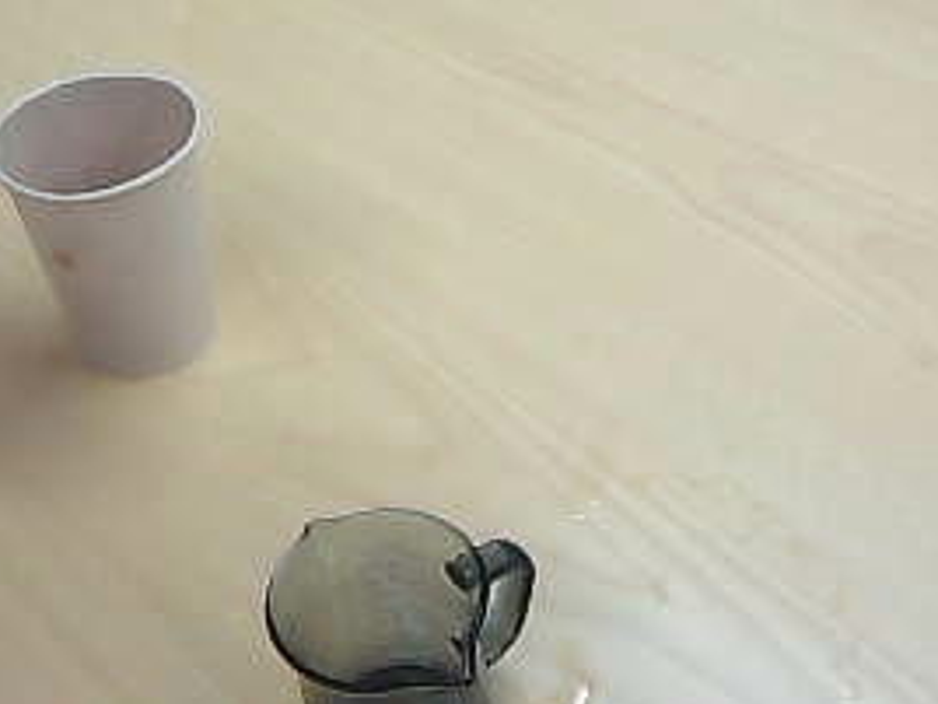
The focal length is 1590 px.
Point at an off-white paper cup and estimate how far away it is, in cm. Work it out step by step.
Position in the image: (96, 155)
Edges: (90, 74), (110, 368)
Size in pixels = sqrt((110 - 90)**2 + (368 - 74)**2) = 295 px
Actual size ~ 10.6 cm
Depth = focal length * actual size / size in pixels = 1590 * 10.6 / 295 = 57.1 cm
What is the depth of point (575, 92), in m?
0.701
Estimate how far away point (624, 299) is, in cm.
58.9
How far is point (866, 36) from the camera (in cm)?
71.2
